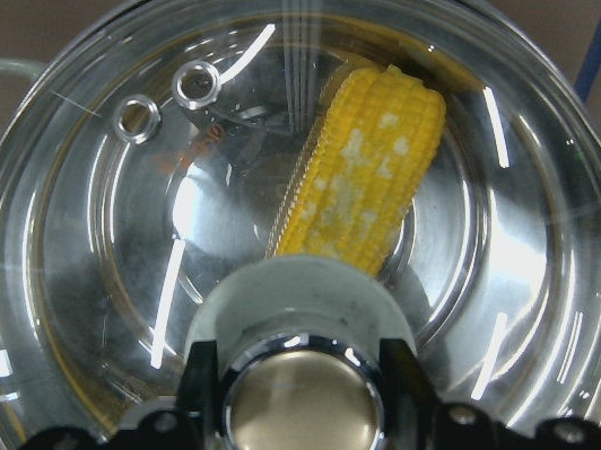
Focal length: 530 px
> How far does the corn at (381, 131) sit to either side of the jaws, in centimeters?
The left/right gap between the gripper fingers and the corn at (381, 131) measures 3.8cm to the right.
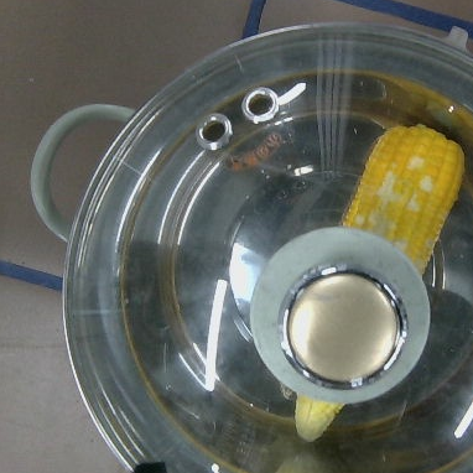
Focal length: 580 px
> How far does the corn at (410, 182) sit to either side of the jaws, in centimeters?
The left/right gap between the gripper fingers and the corn at (410, 182) measures 4.5cm to the right.
